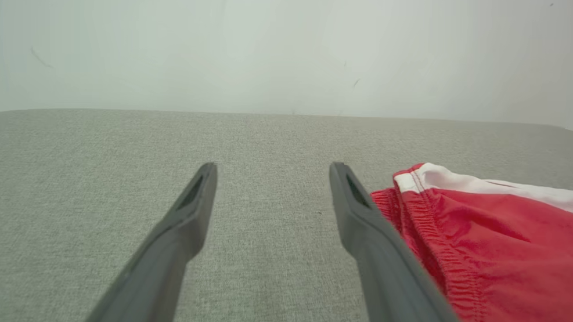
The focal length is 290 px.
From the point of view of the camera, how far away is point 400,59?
548mm

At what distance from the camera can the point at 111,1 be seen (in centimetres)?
40.1

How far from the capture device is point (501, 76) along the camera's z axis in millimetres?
613

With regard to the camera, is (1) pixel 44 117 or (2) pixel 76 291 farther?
(1) pixel 44 117

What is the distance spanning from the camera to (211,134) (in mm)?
314

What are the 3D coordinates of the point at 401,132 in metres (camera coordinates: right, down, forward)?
(0.153, -0.038, 0.386)

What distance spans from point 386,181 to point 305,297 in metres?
0.146

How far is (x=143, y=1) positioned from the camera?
410mm

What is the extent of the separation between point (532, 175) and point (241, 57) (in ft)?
1.439

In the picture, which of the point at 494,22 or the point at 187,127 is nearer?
the point at 187,127

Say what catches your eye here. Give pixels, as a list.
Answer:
- elastic waistband [439,244]

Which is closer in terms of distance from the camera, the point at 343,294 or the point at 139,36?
the point at 343,294

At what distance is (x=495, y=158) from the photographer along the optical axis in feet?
1.157

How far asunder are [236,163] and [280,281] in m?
0.124

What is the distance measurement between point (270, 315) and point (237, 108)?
1.410ft

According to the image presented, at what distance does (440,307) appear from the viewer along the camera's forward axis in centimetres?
6.0

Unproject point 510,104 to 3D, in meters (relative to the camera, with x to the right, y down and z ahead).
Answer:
(0.516, -0.131, 0.660)

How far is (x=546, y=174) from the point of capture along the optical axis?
1.105 ft
